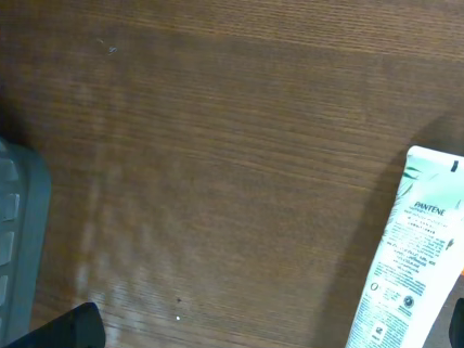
Prompt: In the approach direction, what's the distance between the fingertips and the white Pantene tube?
Response: 138 mm forward.

Prompt: How much lateral travel brings the tool tip in line with the white Pantene tube?
Response: My estimate is 116 mm to the right.

